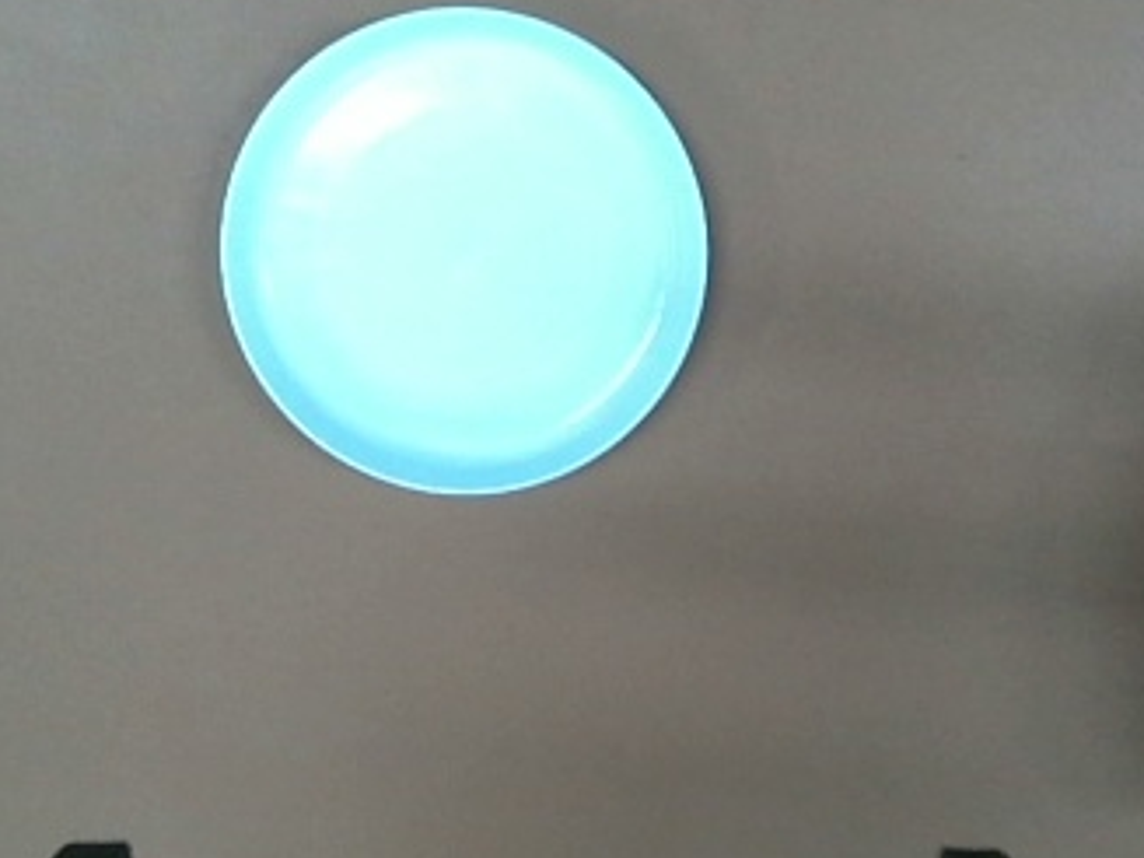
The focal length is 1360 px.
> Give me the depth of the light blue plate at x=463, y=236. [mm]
Approximately 531 mm
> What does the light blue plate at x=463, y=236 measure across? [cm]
Approximately 18 cm
